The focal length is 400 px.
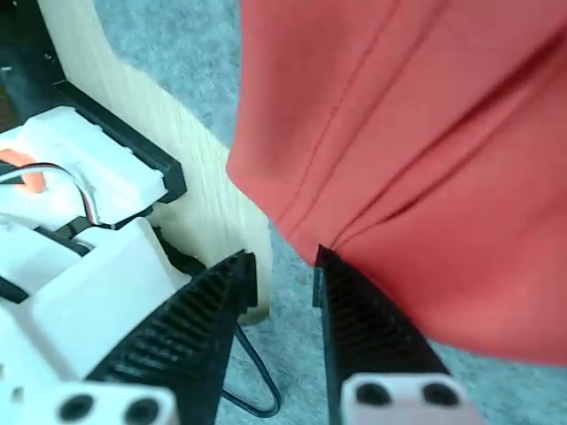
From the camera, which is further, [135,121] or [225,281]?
[135,121]

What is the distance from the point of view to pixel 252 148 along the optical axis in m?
0.119

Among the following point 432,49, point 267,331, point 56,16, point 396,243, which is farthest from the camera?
point 267,331

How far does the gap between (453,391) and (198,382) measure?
50 mm

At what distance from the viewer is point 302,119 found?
0.109 meters

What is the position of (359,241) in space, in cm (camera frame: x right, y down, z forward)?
(2.4, 1.0, 11.8)

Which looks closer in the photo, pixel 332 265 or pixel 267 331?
pixel 332 265

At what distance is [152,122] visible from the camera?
5.65 inches

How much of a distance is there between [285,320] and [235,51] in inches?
4.11

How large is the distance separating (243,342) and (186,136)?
0.099m

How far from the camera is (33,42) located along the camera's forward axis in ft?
0.472

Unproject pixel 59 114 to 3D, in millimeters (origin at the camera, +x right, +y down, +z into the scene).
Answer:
(-80, -34, 149)

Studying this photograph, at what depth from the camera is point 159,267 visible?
0.450 feet

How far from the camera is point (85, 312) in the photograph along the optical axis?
0.115 metres

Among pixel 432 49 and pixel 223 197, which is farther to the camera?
pixel 223 197

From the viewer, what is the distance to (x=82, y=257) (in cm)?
12.9

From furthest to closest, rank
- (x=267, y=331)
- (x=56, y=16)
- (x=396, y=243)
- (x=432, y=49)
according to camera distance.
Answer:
(x=267, y=331) > (x=56, y=16) > (x=396, y=243) > (x=432, y=49)

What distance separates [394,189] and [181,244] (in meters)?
0.104

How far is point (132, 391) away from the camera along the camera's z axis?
0.076m

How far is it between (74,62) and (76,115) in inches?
0.74

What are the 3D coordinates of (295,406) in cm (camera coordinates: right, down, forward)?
(0.9, 9.8, 19.9)

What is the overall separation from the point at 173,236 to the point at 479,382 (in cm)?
12.8

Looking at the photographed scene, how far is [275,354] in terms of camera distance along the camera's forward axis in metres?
0.180
